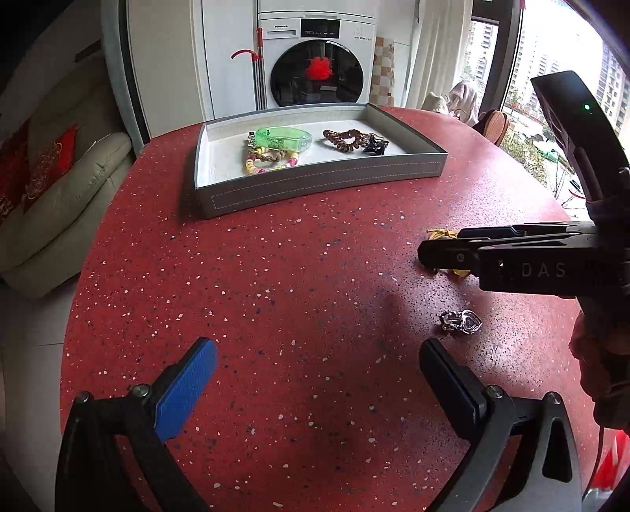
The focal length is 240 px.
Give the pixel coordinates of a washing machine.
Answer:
[316,58]

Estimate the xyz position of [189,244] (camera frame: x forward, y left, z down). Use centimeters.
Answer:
(19.7, 11.5, -2.2)

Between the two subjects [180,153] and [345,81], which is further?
[345,81]

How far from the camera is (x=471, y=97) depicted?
659 millimetres

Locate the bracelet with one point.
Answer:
[443, 234]

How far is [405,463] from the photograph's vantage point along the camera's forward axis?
101mm

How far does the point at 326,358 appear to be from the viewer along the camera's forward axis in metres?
0.143

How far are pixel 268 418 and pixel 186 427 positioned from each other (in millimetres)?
55

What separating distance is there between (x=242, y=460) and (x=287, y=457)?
0.087 ft

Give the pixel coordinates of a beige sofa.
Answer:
(58, 197)

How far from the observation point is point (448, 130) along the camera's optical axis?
41.3 centimetres

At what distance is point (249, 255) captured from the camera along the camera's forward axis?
19.1 cm

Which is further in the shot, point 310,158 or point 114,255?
point 310,158

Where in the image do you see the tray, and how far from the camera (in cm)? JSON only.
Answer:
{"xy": [315, 182], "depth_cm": 22.7}

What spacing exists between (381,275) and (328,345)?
0.225ft

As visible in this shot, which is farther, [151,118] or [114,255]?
[151,118]

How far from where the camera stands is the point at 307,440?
0.113 metres

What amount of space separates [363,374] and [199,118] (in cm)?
106.6

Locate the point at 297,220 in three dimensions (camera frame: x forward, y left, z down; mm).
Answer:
(215, 18, -43)

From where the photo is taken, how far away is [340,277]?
7.06 inches

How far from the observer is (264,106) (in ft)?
2.909
